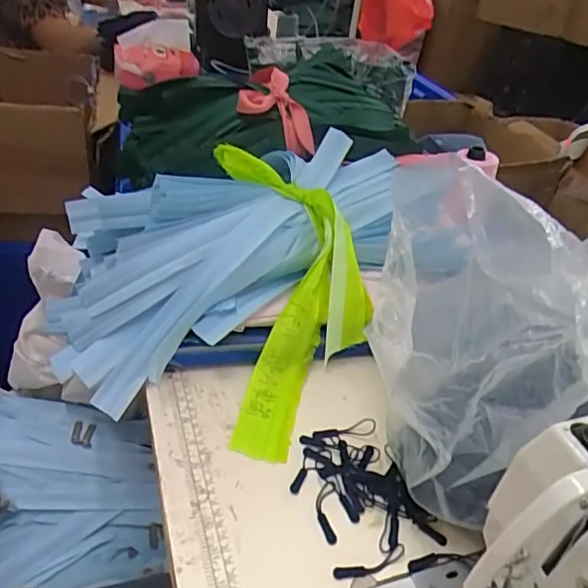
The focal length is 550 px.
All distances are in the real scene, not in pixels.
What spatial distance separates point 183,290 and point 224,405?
0.387 ft

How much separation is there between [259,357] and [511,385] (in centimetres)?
28.8

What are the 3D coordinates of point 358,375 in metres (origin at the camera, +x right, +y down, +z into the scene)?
(0.068, 0.087, 0.586)

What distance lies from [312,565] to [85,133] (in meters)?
0.797

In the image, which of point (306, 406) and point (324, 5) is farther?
point (324, 5)

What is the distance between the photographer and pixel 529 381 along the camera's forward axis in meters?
0.323

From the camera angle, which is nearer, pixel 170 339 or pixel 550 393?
pixel 550 393

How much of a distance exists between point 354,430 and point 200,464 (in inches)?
5.72

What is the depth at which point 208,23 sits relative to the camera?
1.064 m

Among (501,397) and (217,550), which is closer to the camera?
(501,397)

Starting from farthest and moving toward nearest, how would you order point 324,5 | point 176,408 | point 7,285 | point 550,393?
1. point 324,5
2. point 7,285
3. point 176,408
4. point 550,393

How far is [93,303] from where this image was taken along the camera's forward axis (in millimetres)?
517

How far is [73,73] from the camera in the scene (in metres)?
1.175

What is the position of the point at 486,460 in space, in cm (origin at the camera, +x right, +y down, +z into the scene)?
(13.8, 11.9, 39.8)

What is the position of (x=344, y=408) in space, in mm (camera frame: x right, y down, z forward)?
(50, 113, 548)

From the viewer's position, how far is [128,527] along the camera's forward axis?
26.13 inches

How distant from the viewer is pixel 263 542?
0.436m

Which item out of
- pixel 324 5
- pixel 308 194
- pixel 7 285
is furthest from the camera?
pixel 324 5

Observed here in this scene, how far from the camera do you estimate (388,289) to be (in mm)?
371

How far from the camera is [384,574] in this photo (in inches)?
16.84

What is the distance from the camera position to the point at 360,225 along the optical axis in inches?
23.90

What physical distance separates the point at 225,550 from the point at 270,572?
0.038 metres

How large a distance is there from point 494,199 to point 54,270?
1.673ft
